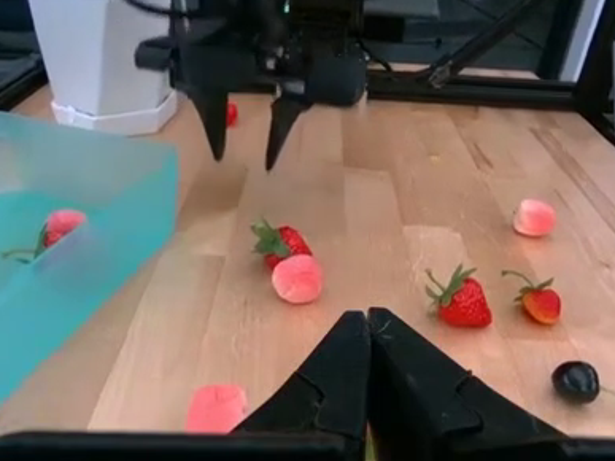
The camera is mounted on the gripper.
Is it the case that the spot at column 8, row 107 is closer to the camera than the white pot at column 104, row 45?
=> no
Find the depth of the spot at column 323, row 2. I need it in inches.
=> around 14.2 inches
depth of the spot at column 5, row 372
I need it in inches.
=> around 10.6 inches
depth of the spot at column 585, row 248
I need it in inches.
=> around 16.6 inches
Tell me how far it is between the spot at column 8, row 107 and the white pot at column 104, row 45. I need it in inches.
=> around 7.7 inches
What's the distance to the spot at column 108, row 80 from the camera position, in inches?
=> around 20.4 inches
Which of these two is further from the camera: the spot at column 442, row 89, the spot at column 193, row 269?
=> the spot at column 442, row 89
